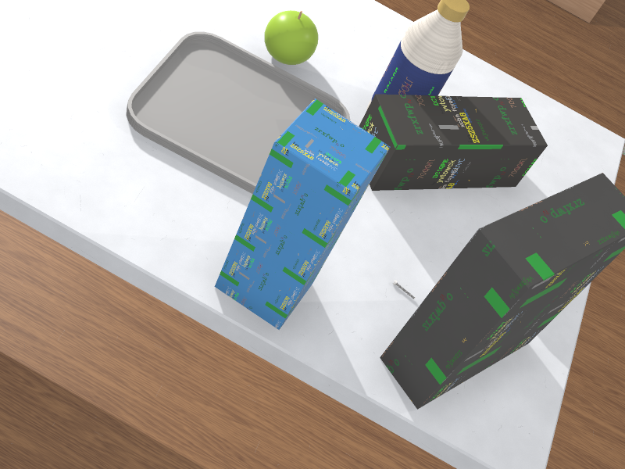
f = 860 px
<question>How far away does the bottle at (426,52) sit from the point where this was shot?</question>
<answer>35.0 inches</answer>
<question>How far away does the spot at (264,399) sit from the point where this was shot?</question>
<answer>56.7 inches</answer>
<question>How far away does the tray at (220,106) sit from the point where this was shot?</question>
<answer>36.2 inches</answer>
<question>How far away does the box at (507,288) sit from the point where this was shot?</question>
<answer>25.1 inches</answer>
<question>How far away does the spot at (303,288) sit from the point where this was shot?</question>
<answer>29.1 inches</answer>
<question>How far away does the spot at (554,230) sit from the point where this was shot?</question>
<answer>26.2 inches</answer>
<question>How far into the scene is the spot at (479,134), counting from the camera?</question>
<answer>36.0 inches</answer>
<question>Is the spot at (457,86) or is the spot at (471,356) the farther one from the camera?</question>
<answer>the spot at (457,86)</answer>
